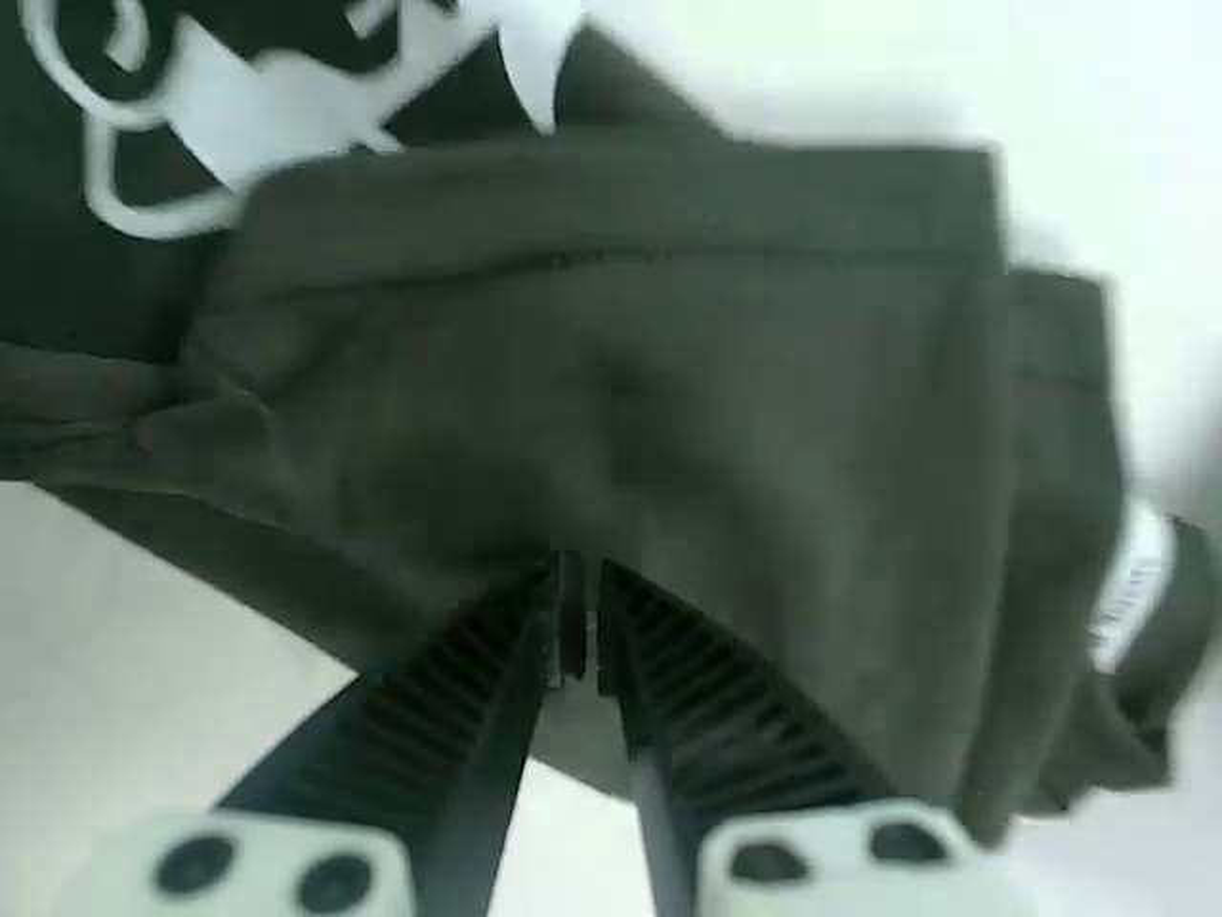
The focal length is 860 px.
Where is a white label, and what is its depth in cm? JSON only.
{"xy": [1142, 564], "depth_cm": 15.3}
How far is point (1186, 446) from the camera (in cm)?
15.2
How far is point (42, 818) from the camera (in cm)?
16.2
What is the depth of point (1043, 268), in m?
0.142
